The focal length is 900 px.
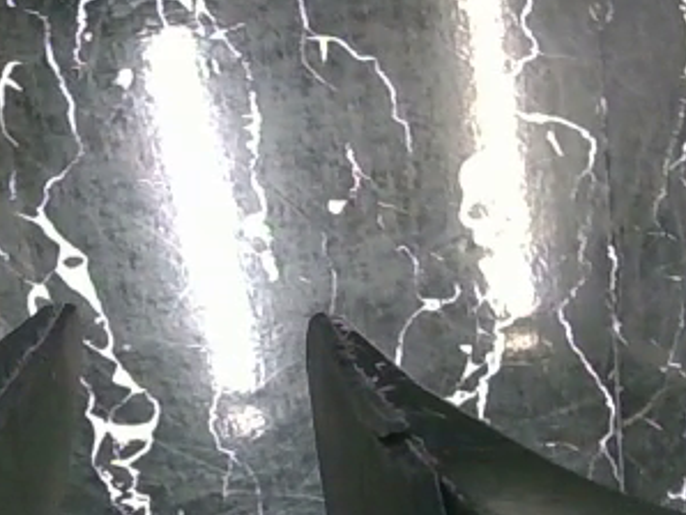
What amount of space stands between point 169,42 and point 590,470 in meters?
0.26

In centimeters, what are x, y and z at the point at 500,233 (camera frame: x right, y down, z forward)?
(6.0, -1.0, 36.1)

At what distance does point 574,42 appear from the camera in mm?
351

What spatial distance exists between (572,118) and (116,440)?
0.695 ft

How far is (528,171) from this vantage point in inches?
14.11

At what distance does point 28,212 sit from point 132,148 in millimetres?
41

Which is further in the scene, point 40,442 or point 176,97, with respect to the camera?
point 176,97

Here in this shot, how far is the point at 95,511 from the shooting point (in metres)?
0.33

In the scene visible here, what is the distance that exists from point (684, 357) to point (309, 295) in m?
0.17

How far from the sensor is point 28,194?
291 mm

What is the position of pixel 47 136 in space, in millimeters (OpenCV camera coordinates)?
(-99, -40, 288)

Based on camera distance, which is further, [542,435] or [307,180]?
[542,435]

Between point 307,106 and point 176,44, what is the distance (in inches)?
2.05

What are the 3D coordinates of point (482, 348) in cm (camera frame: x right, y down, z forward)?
(5.4, 3.6, 37.3)

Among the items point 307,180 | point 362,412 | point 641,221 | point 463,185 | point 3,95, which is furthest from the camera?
point 641,221

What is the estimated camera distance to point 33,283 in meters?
0.30

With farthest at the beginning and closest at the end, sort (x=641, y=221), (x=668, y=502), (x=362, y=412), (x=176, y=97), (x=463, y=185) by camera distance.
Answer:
(x=668, y=502) > (x=641, y=221) > (x=463, y=185) > (x=176, y=97) > (x=362, y=412)

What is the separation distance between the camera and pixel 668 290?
399 mm

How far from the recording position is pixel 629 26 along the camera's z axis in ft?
1.17

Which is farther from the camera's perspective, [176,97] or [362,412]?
[176,97]

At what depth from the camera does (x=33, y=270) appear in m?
0.30

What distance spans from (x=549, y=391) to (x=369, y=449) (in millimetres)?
303

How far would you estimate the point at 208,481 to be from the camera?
1.129 feet
